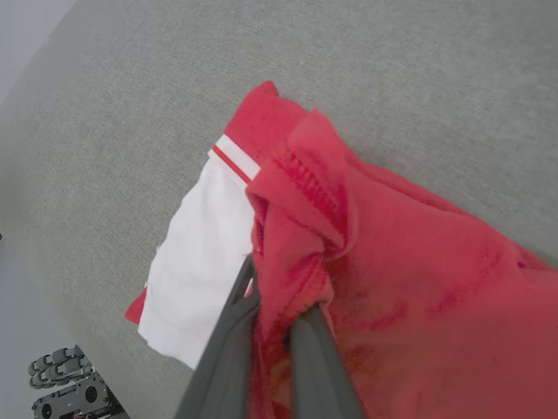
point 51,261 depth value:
0.252m
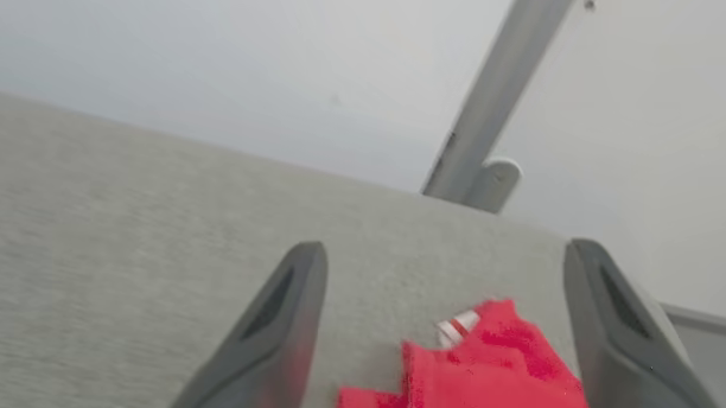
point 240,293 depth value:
0.290m
